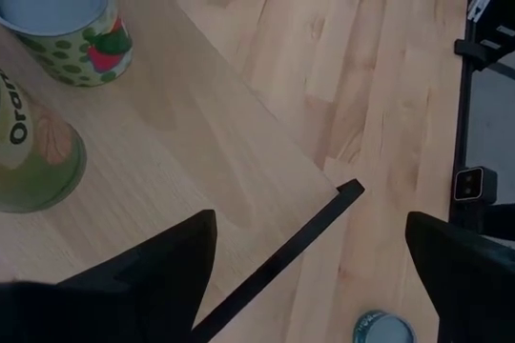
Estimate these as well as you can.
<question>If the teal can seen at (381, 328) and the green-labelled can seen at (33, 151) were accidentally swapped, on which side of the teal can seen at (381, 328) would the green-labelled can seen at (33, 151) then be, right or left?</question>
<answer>Right.</answer>
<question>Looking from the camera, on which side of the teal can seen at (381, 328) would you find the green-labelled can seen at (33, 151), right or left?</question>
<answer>Left.</answer>
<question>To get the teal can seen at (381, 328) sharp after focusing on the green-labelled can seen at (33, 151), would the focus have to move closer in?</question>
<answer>No.</answer>
